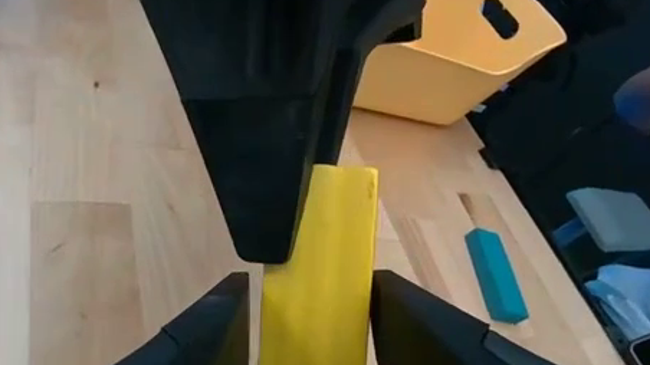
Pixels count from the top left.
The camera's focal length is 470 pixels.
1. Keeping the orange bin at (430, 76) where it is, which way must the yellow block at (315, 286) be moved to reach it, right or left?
right
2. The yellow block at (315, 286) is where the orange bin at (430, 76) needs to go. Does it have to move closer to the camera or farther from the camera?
closer
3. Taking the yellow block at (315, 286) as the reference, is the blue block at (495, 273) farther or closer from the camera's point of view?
farther
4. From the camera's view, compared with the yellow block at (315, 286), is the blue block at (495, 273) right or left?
right
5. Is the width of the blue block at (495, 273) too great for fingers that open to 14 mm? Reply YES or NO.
YES
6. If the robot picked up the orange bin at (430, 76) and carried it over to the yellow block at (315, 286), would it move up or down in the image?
down
